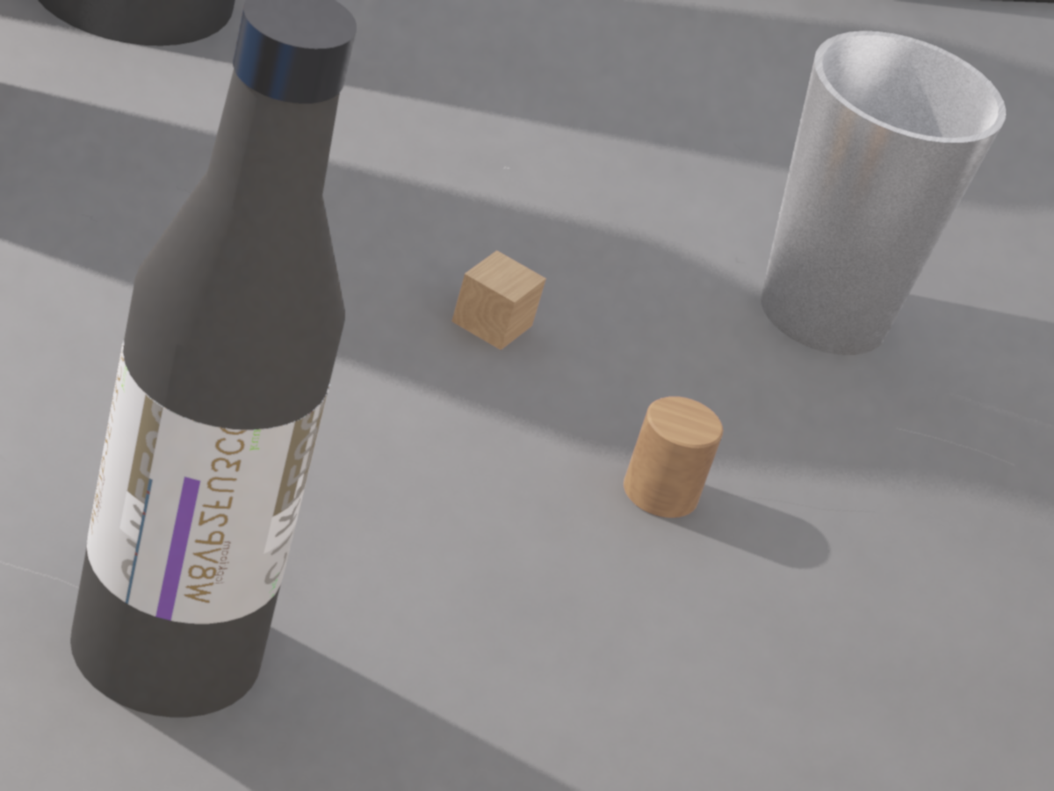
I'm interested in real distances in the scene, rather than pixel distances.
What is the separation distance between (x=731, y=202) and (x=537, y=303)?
0.144 m

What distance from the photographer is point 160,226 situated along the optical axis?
3.303 feet

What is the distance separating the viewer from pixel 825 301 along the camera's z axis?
102.9cm

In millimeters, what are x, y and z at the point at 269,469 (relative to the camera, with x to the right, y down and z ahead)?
(-73, 21, 757)

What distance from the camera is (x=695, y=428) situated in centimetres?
92.9

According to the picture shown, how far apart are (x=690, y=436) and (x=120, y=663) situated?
22.8 centimetres

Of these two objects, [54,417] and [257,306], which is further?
[54,417]

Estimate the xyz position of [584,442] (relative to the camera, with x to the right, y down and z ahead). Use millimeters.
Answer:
(21, 17, 964)

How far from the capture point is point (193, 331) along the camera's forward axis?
0.726 m

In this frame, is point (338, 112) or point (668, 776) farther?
point (338, 112)

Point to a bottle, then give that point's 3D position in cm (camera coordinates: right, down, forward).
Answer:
(221, 388), at (-8.4, -0.2, 73.2)

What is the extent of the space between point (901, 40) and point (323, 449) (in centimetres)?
28.5

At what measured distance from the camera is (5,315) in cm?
94.3

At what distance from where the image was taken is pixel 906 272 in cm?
102.3

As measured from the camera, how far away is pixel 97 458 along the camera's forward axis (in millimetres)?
895

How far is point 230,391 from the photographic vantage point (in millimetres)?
733

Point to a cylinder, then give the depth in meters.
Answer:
[673,457], 0.924 meters

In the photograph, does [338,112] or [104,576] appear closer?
[104,576]

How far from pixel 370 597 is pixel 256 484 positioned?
0.125 m
